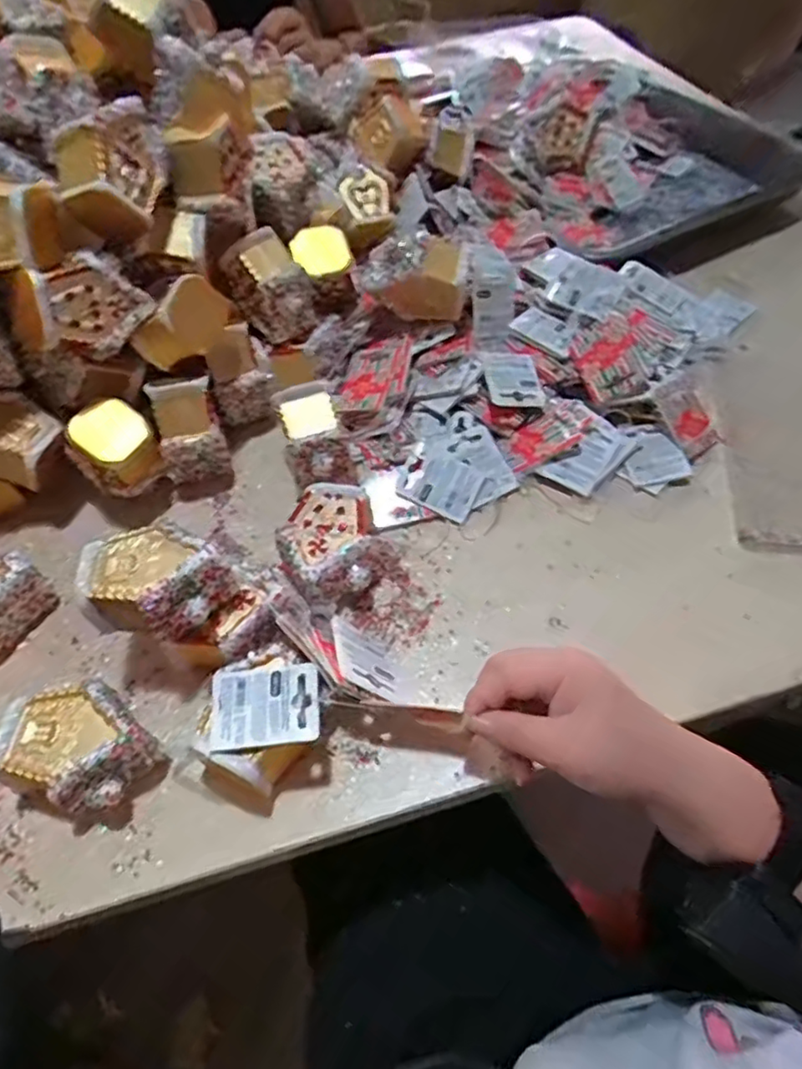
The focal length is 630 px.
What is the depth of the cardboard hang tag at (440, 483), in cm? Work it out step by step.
Edges: (402, 468), (474, 507)
True size ≈ 6.2 cm
Size in the image = sqrt((474 - 402)^2 + (507 - 468)^2) = 82 px
Depth = focal length * true size / size in the image = 630 * 6.2 / 82 = 47.6 cm
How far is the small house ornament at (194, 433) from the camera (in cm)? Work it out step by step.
Edges: (175, 381), (206, 489)
True size ≈ 8.8 cm
Size in the image = sqrt((206 - 175)^2 + (489 - 381)^2) = 112 px
Depth = focal length * true size / size in the image = 630 * 8.8 / 112 = 49.5 cm
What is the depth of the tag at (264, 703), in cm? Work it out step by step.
Edges: (211, 708), (320, 708)
True size ≈ 6.1 cm
Size in the image = 320 - 211 = 109 px
Depth = focal length * true size / size in the image = 630 * 6.1 / 109 = 35.3 cm
